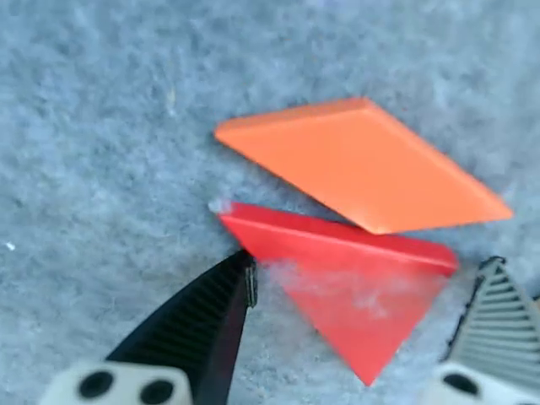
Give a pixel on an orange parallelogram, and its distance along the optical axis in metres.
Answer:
(362, 165), 0.089 metres

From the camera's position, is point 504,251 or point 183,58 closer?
point 183,58

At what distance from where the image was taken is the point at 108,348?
0.15m

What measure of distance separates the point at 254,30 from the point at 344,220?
0.06 meters

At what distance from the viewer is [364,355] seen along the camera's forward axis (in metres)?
0.13

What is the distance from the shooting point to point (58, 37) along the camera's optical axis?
0.09 metres

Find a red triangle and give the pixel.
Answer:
[359, 287]

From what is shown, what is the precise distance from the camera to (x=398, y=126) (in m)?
0.09

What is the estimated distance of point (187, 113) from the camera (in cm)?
9.3

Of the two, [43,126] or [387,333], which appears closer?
[43,126]

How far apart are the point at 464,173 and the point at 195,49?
69 mm

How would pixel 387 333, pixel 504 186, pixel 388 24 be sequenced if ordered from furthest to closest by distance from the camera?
pixel 387 333 → pixel 504 186 → pixel 388 24

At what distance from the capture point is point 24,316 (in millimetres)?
144

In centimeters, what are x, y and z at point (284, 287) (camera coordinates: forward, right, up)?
(11.6, 0.5, -2.6)

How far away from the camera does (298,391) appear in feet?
0.54

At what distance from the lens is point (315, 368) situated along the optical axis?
15.2cm

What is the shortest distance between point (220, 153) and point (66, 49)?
42mm

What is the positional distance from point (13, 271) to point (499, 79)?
15.3cm

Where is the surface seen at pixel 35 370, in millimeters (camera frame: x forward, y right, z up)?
(168, -103, -74)
